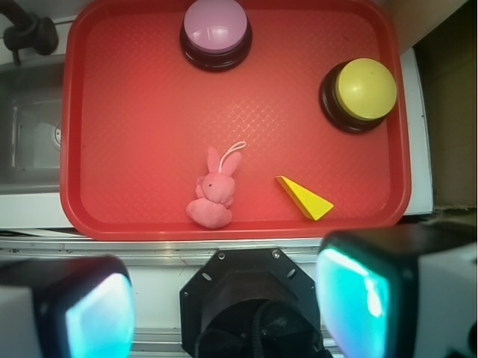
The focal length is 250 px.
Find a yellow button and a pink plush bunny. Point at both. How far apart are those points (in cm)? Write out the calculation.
Yellow button: pixel (366, 86), depth: about 26.5 cm
Pink plush bunny: pixel (208, 210), depth: about 25.6 cm
Difference in the image plane: about 22.2 cm
Depth difference = 26.5 - 25.6 = 0.9 cm
Total distance = sqrt(difference in the image plane^2 + depth difference^2) = sqrt(22.2^2 + 0.9^2) = 22.2 cm
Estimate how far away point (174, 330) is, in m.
0.279
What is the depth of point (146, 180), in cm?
28.6
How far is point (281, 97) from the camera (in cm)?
29.5
